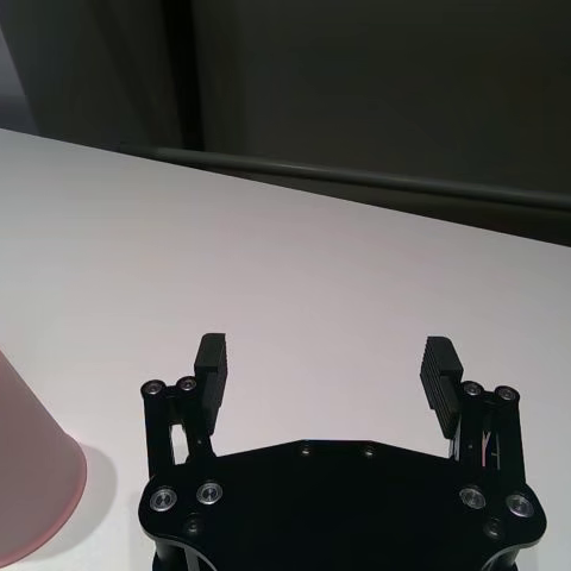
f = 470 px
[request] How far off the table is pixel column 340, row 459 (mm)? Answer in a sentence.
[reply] It's 114 millimetres up.
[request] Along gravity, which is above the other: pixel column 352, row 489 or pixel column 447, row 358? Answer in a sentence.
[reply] It's pixel column 352, row 489.
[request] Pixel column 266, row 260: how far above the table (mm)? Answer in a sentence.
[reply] Its height is 0 millimetres.
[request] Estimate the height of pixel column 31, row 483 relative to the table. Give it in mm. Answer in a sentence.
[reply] Its height is 37 millimetres.
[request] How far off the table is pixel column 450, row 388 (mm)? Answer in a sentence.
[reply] It's 92 millimetres up.
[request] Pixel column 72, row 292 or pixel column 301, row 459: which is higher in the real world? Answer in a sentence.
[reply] It's pixel column 301, row 459.
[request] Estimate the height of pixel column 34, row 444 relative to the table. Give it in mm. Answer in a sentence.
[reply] Its height is 49 millimetres.
